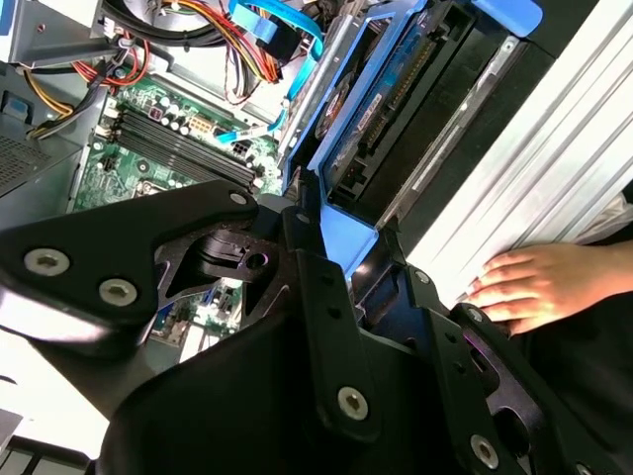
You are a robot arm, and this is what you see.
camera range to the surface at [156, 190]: 39 cm
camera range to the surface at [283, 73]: 35 cm
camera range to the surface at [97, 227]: 8 cm
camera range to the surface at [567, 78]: 38 cm
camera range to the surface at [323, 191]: 15 cm
